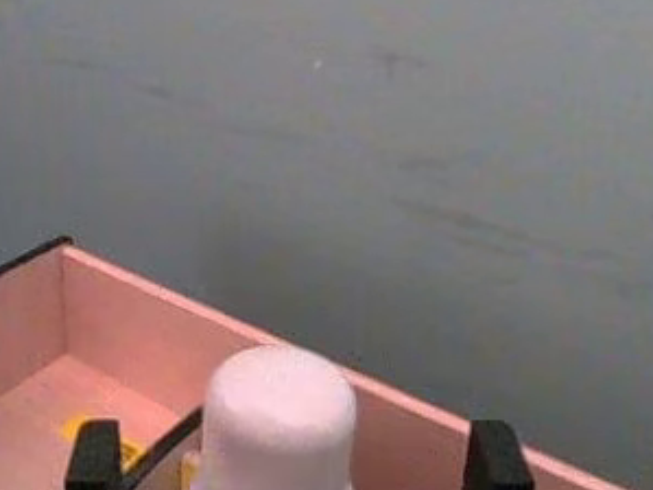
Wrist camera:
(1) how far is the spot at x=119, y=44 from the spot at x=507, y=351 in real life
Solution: 22.9 cm.
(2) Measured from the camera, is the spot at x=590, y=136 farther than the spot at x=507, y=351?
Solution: No.
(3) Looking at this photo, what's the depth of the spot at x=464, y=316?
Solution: 36.5 cm.
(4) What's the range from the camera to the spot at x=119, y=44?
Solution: 41.0 cm.
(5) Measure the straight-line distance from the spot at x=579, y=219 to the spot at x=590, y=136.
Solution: 3.2 cm.
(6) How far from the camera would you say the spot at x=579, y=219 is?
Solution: 32.1 cm.
